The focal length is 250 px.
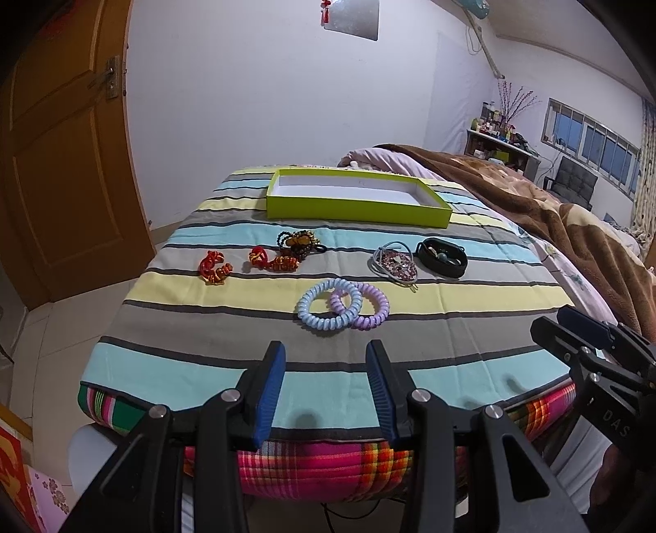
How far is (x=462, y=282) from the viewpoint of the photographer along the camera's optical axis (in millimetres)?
259

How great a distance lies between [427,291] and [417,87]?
1.946 m

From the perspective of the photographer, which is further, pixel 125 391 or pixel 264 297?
pixel 264 297

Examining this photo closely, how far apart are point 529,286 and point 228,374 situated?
36.9 centimetres

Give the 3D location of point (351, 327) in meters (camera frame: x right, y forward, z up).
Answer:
(0.023, 0.201, -0.037)

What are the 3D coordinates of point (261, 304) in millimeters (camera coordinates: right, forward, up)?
(-55, 215, -20)

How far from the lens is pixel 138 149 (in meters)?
0.881

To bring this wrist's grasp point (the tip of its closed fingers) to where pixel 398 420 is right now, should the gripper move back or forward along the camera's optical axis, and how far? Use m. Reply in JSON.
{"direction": "back", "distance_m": 0.061}

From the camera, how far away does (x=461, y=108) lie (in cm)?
167.0

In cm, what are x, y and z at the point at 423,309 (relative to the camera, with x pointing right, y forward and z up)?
(9.3, 22.3, -2.6)

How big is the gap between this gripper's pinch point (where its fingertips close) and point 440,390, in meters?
0.099

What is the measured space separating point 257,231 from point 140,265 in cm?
98.4

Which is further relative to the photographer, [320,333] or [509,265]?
[509,265]

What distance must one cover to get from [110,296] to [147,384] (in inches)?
43.90

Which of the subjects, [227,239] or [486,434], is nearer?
[486,434]

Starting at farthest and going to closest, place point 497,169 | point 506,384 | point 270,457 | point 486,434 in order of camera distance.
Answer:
point 497,169, point 506,384, point 270,457, point 486,434

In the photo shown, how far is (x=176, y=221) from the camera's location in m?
1.221

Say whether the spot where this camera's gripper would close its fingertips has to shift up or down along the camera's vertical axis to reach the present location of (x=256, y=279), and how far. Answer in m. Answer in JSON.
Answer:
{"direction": "up", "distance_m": 0.037}

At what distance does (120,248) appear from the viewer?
841 millimetres

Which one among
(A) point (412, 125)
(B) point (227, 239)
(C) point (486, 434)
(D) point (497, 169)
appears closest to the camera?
(C) point (486, 434)

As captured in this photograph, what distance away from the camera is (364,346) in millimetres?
187

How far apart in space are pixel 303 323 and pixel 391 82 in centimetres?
182.5

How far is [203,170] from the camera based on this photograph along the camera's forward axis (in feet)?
3.735

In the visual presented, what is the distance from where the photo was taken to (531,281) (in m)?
0.272

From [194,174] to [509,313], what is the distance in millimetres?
1407

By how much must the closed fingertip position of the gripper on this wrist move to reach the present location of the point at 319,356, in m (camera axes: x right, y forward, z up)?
(-0.003, 0.048, -0.020)

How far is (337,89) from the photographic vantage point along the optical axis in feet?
3.890
